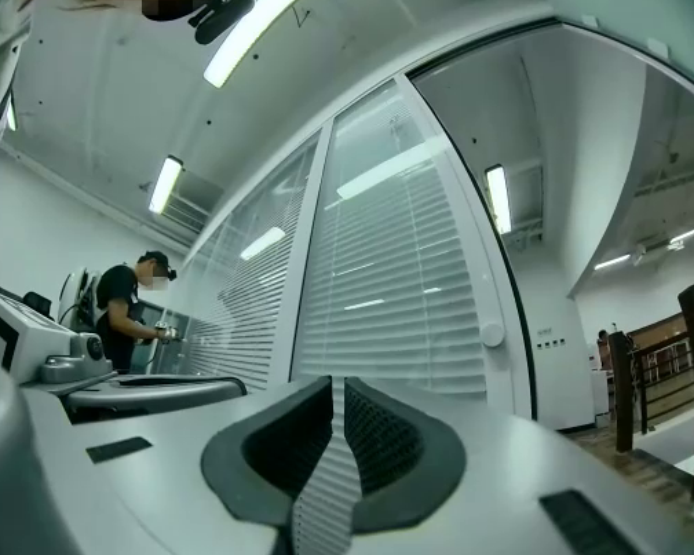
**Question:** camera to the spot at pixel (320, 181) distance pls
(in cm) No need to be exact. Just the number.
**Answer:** 72

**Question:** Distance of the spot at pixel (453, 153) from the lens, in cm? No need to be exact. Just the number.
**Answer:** 38

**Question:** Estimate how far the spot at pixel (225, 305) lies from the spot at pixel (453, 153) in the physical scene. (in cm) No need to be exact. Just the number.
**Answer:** 103

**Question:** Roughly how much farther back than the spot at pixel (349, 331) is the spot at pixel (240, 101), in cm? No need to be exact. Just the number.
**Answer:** 136

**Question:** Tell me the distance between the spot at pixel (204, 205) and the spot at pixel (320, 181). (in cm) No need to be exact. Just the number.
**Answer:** 354

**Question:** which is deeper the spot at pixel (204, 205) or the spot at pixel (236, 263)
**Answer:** spot at pixel (204, 205)

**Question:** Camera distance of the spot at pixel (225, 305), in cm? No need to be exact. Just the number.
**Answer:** 88

